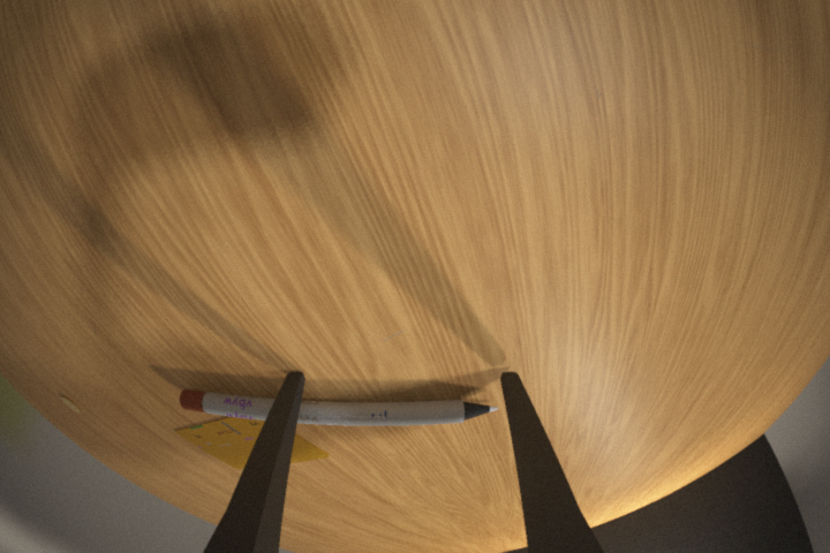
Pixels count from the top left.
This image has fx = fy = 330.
> Check whether the coin at (70,403) sits less than 100 mm away from the jaw tips. Return a boolean.
False
> What left-right shift would put the TCP in line with the card at (240,440)? Use millimeters.
Left: 89 mm
> The pen at (338,410): left or right of the hand?
Left
